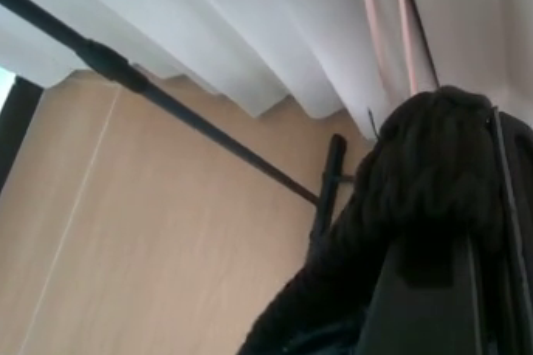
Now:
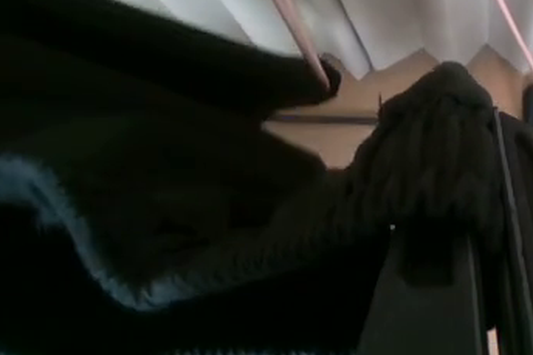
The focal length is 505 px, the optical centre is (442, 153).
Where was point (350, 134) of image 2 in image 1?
hidden
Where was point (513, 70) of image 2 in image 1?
out of view
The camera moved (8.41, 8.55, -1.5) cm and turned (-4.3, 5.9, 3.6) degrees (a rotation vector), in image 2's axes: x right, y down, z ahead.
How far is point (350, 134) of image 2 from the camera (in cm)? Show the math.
In image 1: hidden, so can't triangulate
Depth ≈ 138.2 cm
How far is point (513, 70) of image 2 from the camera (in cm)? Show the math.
In image 1: out of view, so can't triangulate
Depth ≈ 139.3 cm
